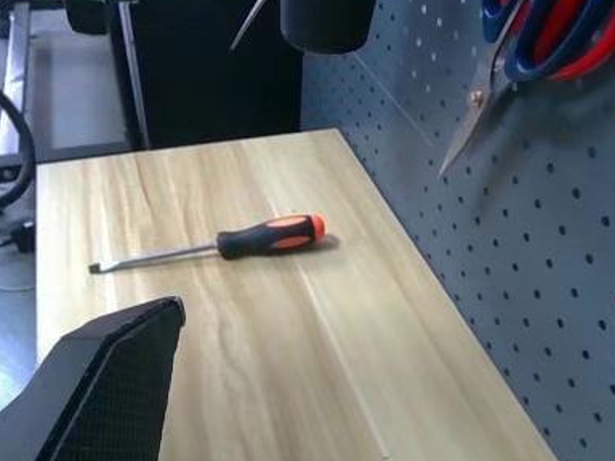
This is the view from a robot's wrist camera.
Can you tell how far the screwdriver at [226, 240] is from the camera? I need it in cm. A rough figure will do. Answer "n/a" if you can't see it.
49cm, roughly.

